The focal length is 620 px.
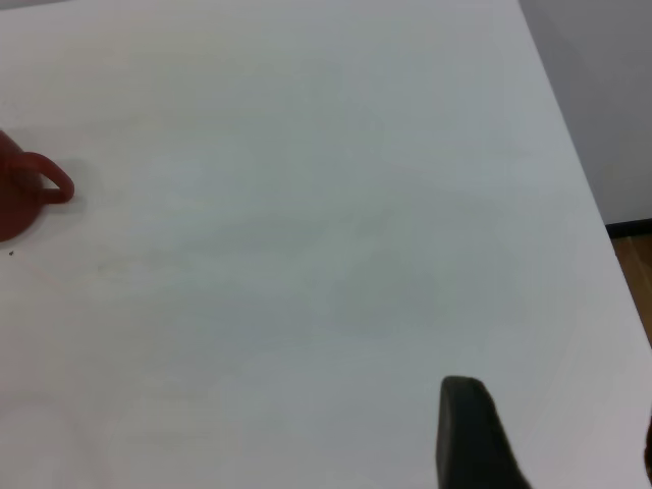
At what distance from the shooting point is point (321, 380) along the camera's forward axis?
433 mm

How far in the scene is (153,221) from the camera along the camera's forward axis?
50.0 cm

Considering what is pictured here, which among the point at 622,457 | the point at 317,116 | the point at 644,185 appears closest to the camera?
the point at 622,457

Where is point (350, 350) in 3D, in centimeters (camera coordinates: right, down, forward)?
(2.2, 7.2, 44.2)

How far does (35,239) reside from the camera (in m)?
0.495

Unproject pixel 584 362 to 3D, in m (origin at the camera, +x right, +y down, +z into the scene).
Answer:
(0.183, 0.078, 0.433)

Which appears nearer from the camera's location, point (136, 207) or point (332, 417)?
point (332, 417)

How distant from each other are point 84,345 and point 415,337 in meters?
0.239

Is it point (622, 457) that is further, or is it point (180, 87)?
point (180, 87)

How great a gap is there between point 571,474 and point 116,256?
358mm

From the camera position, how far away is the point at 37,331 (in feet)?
1.503

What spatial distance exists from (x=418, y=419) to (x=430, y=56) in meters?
0.332

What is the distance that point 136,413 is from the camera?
427mm

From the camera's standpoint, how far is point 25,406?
0.432 metres

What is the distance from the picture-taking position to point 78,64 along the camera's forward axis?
58.2 centimetres

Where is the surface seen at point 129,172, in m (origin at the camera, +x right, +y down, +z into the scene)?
(-0.160, -0.065, 0.523)

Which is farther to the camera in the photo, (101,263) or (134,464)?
(101,263)

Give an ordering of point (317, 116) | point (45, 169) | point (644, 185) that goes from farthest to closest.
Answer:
1. point (644, 185)
2. point (317, 116)
3. point (45, 169)

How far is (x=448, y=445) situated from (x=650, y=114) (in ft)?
3.040

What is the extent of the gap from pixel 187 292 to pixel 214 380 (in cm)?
7.2

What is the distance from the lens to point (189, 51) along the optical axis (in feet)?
1.923

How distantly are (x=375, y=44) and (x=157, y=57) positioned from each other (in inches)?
8.04

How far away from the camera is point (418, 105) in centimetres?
54.6
